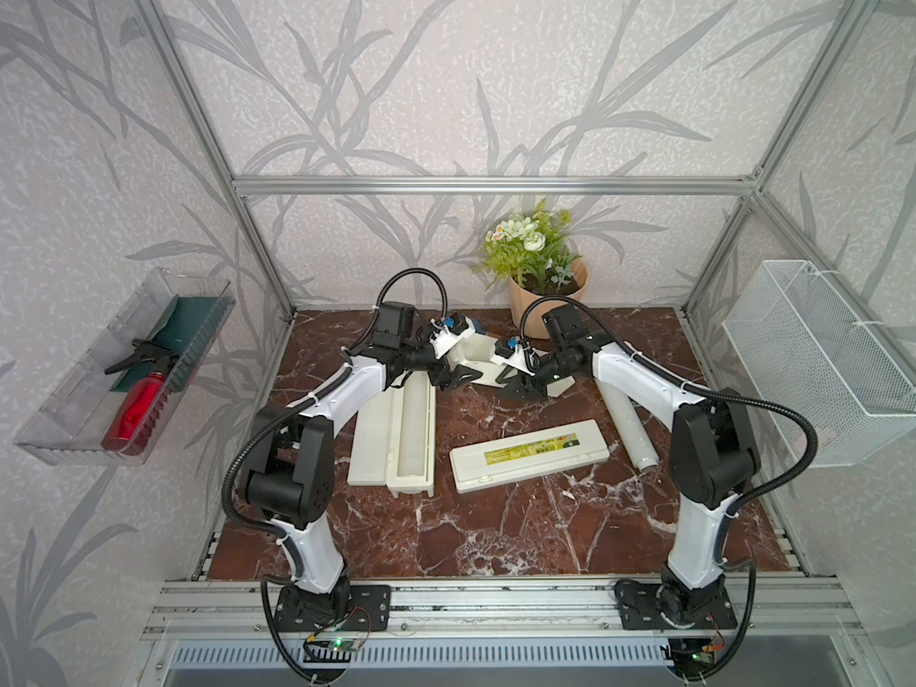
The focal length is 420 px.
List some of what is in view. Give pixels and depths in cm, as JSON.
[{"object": "right cream dispenser lid", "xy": [547, 451], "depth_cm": 91.4}, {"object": "green artificial plant", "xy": [537, 248], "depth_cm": 93.7}, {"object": "green folded cloth", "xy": [205, 315], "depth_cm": 71.4}]
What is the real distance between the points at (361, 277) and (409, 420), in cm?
48.6
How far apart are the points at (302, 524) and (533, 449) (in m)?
0.532
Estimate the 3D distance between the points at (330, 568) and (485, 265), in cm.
72.9
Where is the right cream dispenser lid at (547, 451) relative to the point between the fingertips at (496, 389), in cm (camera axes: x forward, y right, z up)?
3.6, 11.3, -13.8
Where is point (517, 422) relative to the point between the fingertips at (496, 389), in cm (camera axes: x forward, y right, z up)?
11.8, 5.7, -9.0
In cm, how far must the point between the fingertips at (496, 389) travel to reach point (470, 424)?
16.0
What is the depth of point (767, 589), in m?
0.789
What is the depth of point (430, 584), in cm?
77.8
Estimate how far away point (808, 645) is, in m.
0.723
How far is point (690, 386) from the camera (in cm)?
56.0
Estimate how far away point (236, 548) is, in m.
0.821
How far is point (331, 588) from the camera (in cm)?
63.8
